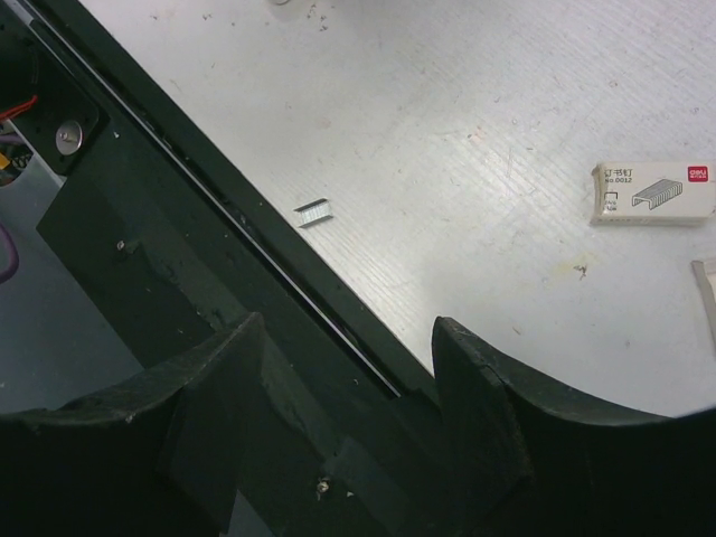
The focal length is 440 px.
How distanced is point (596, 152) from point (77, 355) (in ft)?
1.371

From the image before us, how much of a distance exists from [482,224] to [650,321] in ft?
0.341

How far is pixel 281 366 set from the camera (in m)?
0.308

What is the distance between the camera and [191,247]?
334 millimetres

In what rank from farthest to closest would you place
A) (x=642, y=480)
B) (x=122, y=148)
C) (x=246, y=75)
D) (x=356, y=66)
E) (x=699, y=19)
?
1. (x=122, y=148)
2. (x=246, y=75)
3. (x=356, y=66)
4. (x=699, y=19)
5. (x=642, y=480)

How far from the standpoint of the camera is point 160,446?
0.069m

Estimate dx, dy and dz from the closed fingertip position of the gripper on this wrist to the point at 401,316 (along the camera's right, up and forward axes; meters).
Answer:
(0.032, -0.012, 0.132)

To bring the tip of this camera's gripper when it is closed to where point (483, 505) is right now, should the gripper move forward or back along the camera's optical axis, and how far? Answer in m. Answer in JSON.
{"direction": "back", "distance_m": 0.058}

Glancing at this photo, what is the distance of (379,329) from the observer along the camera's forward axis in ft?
0.944

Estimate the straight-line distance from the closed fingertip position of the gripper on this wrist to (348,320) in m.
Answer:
0.147

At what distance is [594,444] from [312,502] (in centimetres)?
29.0

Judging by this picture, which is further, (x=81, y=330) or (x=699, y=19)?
(x=81, y=330)

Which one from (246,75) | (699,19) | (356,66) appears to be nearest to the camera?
(699,19)

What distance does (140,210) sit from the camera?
0.350 meters

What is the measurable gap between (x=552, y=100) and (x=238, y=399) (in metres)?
0.239

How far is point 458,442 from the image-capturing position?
11.1cm

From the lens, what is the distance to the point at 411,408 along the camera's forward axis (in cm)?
28.1

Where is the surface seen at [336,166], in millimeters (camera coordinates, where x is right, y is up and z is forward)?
(-13, 68, 297)

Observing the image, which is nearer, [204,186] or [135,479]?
[135,479]

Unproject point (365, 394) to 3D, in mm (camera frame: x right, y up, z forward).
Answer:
(6, -84, 289)

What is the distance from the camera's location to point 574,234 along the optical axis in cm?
24.9

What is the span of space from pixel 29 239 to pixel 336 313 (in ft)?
0.989

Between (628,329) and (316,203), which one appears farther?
(316,203)

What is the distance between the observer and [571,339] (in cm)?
24.9

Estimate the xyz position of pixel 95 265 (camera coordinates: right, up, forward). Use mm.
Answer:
(-216, 1, 363)

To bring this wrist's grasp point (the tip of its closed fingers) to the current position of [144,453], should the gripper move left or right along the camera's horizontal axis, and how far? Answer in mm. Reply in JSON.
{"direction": "left", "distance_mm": 28}

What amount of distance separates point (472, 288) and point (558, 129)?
0.342 feet
